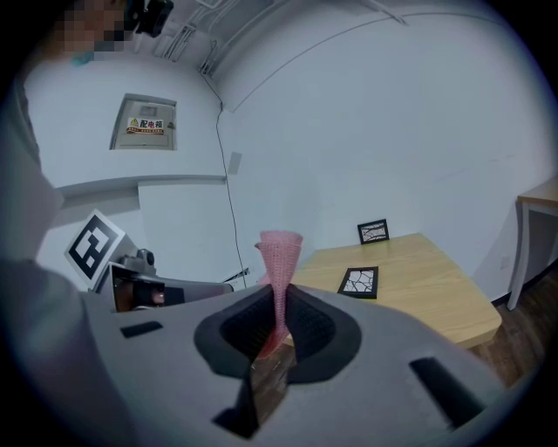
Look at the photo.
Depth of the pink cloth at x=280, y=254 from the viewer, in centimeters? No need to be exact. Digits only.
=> 10
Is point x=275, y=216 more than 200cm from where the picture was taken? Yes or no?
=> No.
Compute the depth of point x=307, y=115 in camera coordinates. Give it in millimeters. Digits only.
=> 679
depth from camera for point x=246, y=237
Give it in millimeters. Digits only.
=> 1146
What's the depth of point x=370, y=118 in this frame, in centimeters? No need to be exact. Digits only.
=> 49
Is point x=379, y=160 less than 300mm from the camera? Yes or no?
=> No.
